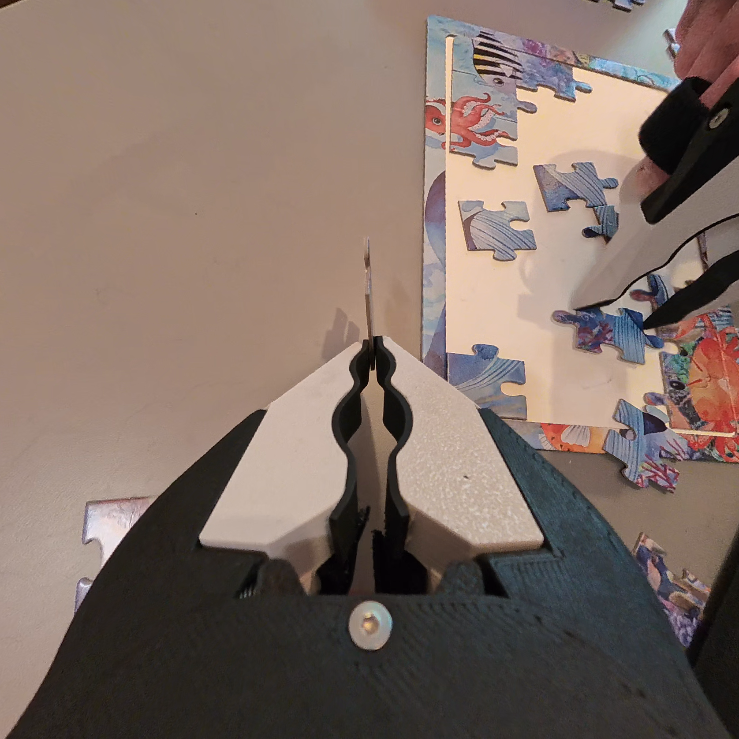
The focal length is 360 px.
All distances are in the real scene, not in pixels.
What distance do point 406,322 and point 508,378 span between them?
0.213 feet

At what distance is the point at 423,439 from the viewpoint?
8.5 cm

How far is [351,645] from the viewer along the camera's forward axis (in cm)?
4.6

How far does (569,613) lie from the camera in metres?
0.052

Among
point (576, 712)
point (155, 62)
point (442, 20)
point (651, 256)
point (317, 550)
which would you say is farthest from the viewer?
point (442, 20)

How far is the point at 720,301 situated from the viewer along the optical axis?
17.9 centimetres

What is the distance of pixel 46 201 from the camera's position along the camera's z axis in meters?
0.181

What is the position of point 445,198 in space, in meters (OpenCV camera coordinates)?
(0.047, -0.105, 0.223)

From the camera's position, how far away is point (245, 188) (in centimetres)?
20.1

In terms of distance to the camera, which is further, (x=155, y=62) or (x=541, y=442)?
(x=155, y=62)

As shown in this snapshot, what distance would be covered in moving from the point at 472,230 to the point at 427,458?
0.181 m

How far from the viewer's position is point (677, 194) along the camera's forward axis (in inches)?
5.45

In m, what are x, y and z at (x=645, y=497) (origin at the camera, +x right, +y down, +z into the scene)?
(0.155, 0.072, 0.194)

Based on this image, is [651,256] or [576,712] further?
[651,256]

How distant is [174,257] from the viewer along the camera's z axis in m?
0.184

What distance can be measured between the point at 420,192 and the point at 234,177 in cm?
10.8

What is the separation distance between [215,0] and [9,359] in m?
0.246

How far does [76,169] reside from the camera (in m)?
0.187

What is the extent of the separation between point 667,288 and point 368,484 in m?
0.234

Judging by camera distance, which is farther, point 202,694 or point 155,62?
point 155,62

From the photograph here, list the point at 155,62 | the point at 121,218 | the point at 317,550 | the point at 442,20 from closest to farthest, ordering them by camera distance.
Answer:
the point at 317,550 → the point at 121,218 → the point at 155,62 → the point at 442,20

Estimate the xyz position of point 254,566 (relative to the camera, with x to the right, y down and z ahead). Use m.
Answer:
(-0.019, 0.034, 0.059)

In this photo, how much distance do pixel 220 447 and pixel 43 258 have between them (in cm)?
16.6
